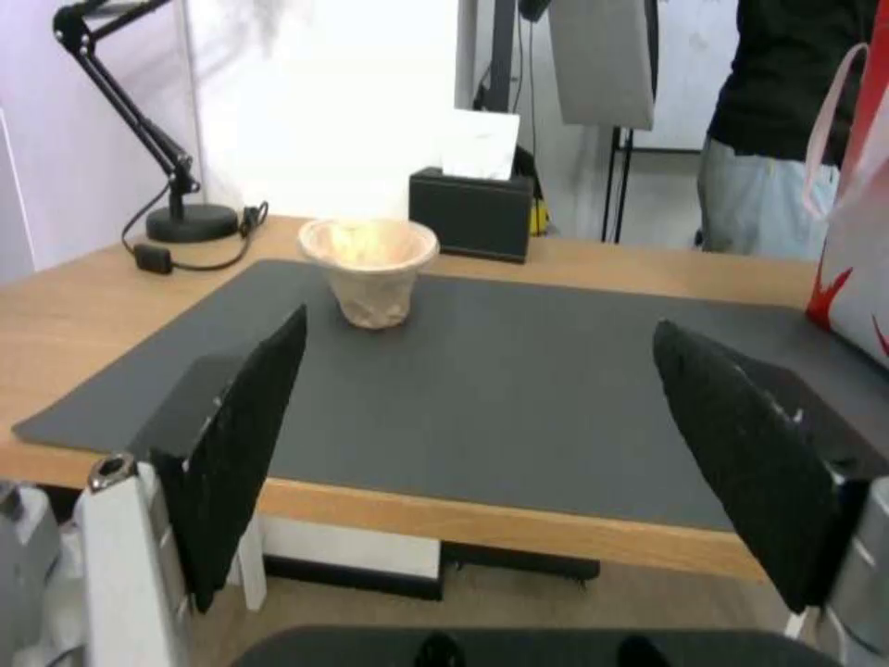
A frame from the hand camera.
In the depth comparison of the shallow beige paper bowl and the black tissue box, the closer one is the shallow beige paper bowl.
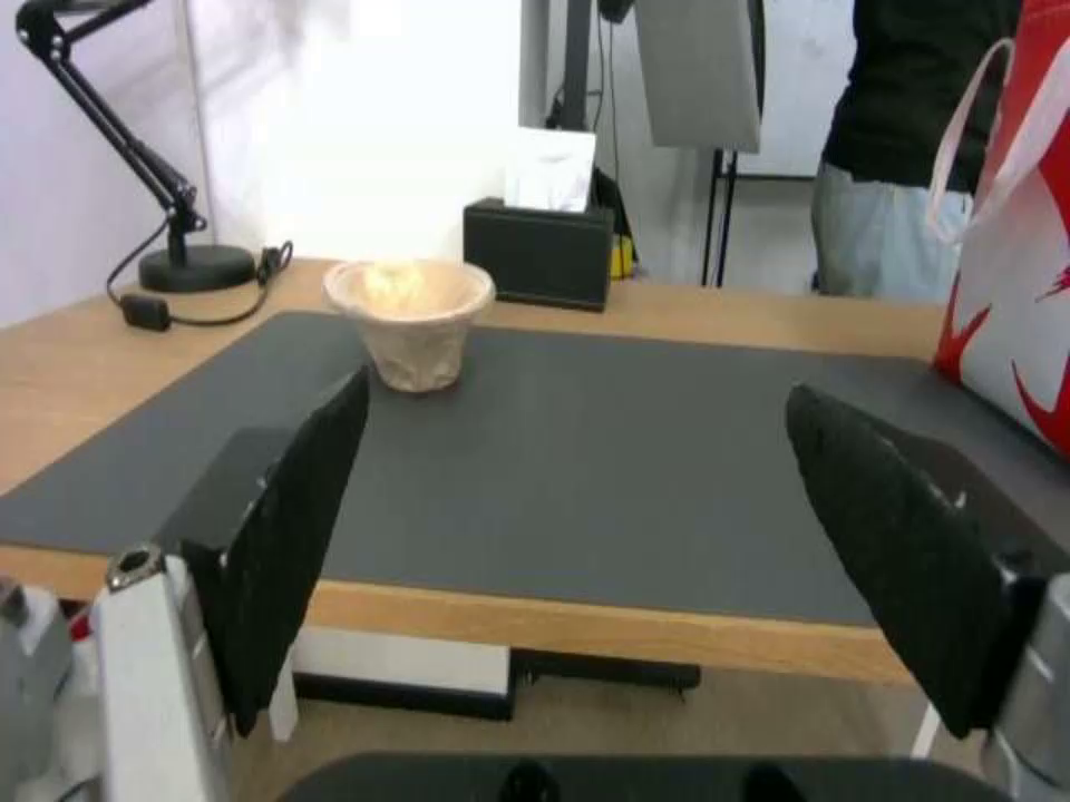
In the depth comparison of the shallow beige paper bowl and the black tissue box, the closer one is the shallow beige paper bowl.
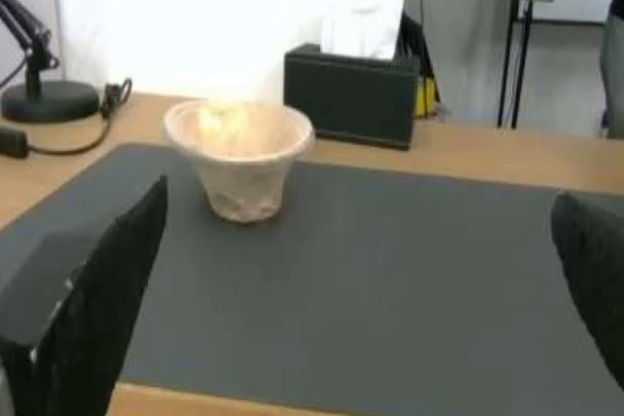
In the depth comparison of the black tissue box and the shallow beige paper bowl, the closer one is the shallow beige paper bowl.
